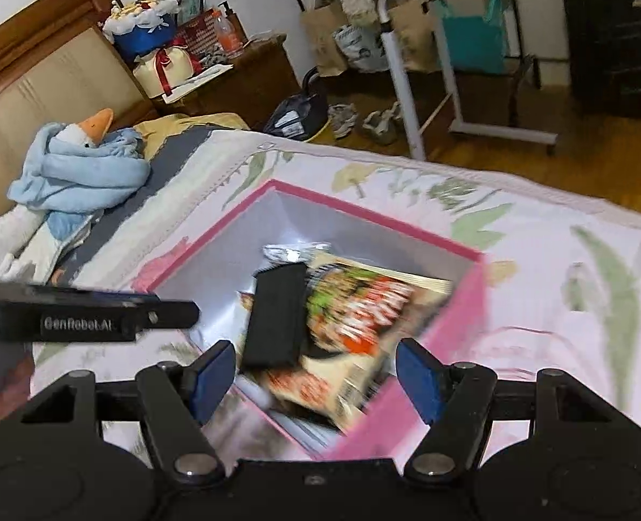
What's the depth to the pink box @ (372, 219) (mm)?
395 millimetres
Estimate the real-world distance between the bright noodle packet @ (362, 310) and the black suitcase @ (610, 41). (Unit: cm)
137.2 centimetres
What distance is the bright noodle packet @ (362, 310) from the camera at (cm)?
33.6 centimetres
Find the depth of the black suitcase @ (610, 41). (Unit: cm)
94.5 centimetres
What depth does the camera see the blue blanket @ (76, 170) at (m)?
0.801 metres
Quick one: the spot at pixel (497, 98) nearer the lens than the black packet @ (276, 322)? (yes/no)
no
